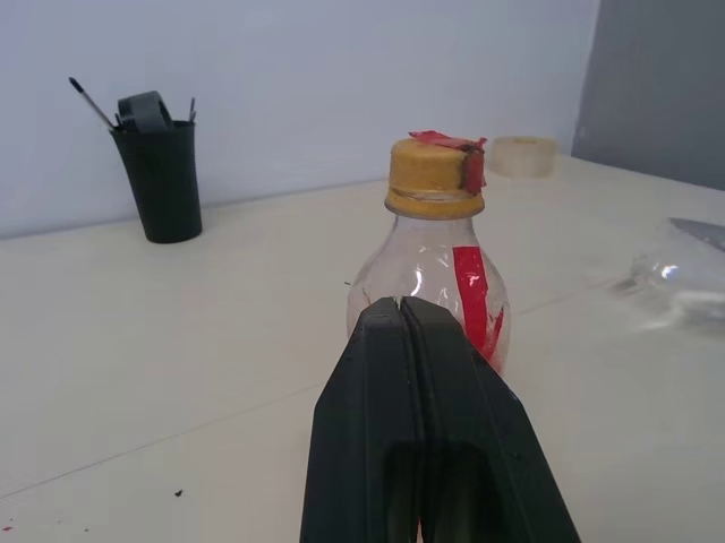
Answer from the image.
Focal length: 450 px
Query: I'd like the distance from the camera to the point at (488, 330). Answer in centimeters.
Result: 12.4 centimeters.
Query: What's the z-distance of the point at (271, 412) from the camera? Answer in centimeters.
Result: 24.5 centimeters.
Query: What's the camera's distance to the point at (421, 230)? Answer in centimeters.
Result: 12.8 centimeters.
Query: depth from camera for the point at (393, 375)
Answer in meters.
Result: 0.066 meters.
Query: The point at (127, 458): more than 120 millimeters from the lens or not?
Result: Yes.
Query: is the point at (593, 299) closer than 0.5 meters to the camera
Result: Yes.
